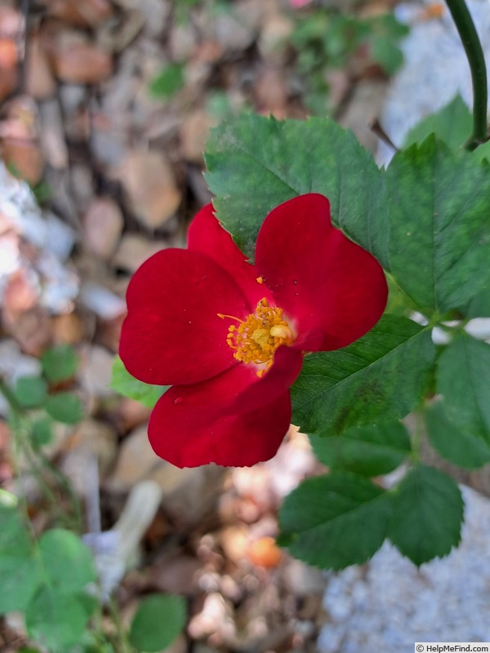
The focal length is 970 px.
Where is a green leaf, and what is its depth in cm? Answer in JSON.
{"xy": [291, 172], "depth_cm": 20.6}
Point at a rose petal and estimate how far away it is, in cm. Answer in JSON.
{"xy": [319, 273], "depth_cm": 18.7}
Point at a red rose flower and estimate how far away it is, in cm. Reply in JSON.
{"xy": [244, 328], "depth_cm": 21.2}
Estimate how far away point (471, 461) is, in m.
0.26
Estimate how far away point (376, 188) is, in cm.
19.9
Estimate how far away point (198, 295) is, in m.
0.20
